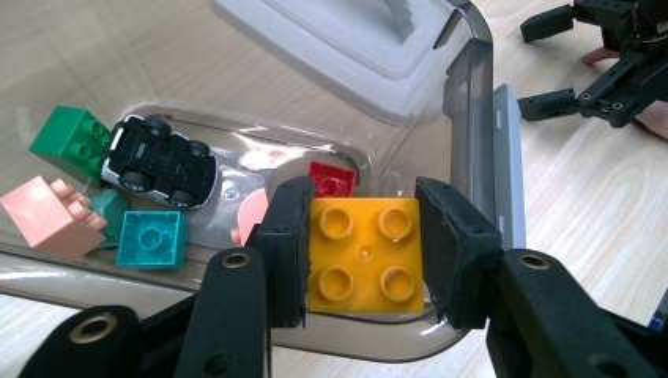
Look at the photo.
**Question:** Suppose you stand behind the camera facing the same way. Which shoulder, right or left, is the toy car farther from? Format: JSON
**Answer:** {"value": "right"}

**Question:** Splitting the image down the middle, would the right piece hold less or more of the toy car than the left piece? Format: JSON
**Answer:** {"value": "less"}

**Question:** Subtracting the camera distance of the toy car from that of the yellow brick at x=363, y=254, is the result positive or negative? Format: JSON
**Answer:** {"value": "negative"}

**Question:** If y increases upward from the bottom of the image, is the y of the yellow brick at x=363, y=254 minus the y of the toy car negative or positive? Format: JSON
**Answer:** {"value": "negative"}

